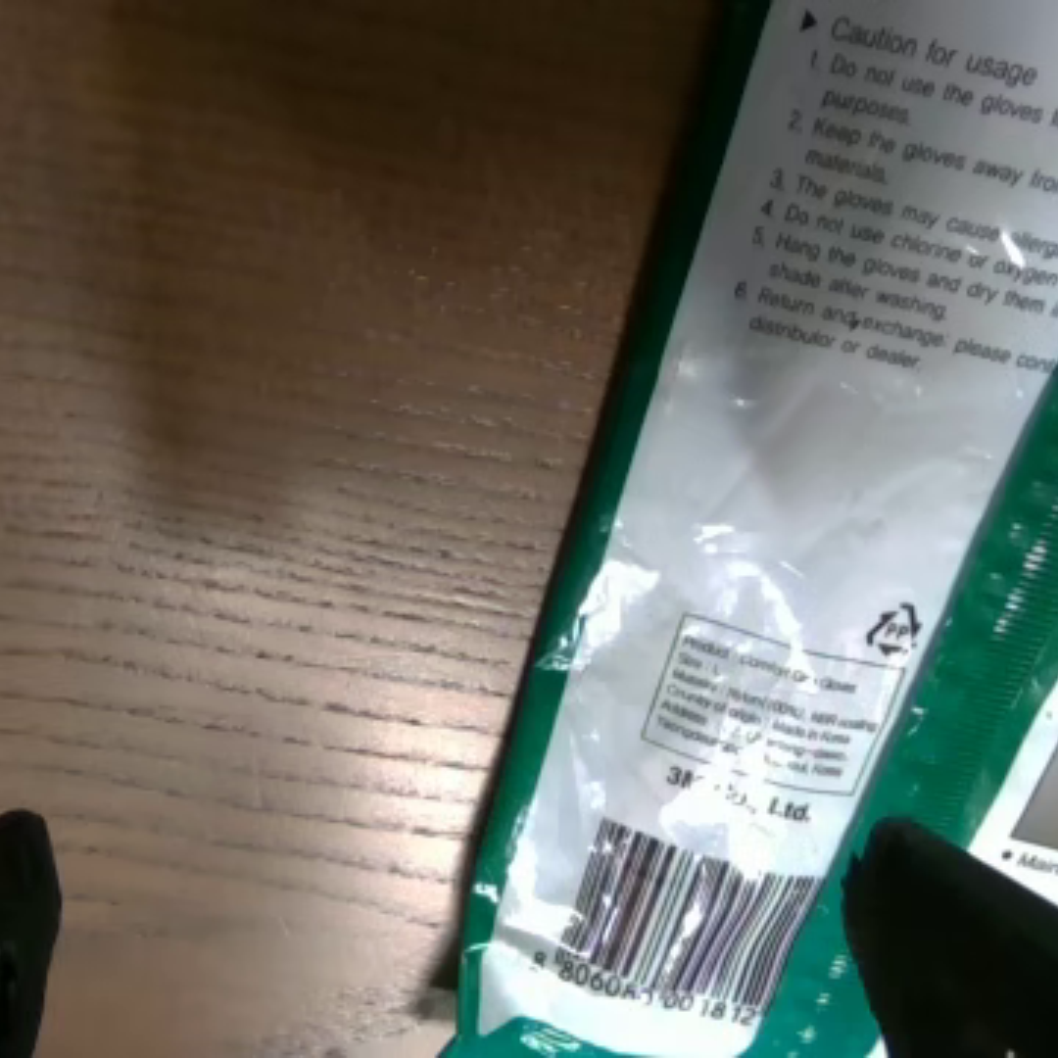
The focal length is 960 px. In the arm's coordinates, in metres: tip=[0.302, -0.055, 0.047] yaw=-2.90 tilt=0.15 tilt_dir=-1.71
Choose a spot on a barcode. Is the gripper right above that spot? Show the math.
Barcode: at (686, 927)
Where the gripper would land: (421, 629)
Offset right in the image ≈ 0.043 m
Offset up in the image ≈ -0.050 m
Image right, in the arm's axes = (cos(yaw), sin(yaw)) = (cos(-2.90), sin(-2.90)) = (-0.971, -0.239)
Image up, in the arm's axes = (-sin(yaw), cos(yaw)) = (0.239, -0.971)
Move = offset right · image right + offset up · image up = 0.043 · (-0.971, -0.239) + (-0.050) · (0.239, -0.971) = (-0.054, 0.038) m
New position = tip + move = (0.302, -0.055) + (-0.054, 0.038) = (0.248, -0.017) m
Length of the move = √((-0.054)² + 0.038²) = 0.066 m
Lined up (within 0.02 m)? 0.066 ≥ 0.02, so no
